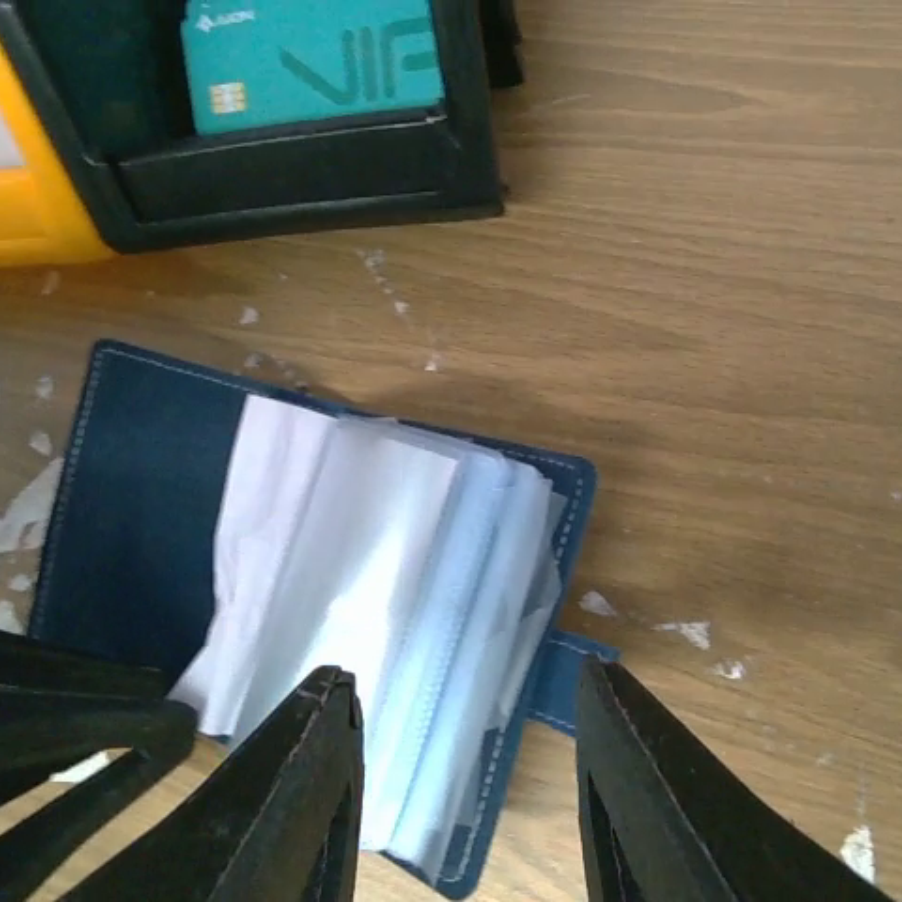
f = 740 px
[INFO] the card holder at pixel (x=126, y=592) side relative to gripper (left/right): left
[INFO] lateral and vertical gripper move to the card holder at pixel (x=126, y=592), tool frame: left 106 mm, down 68 mm
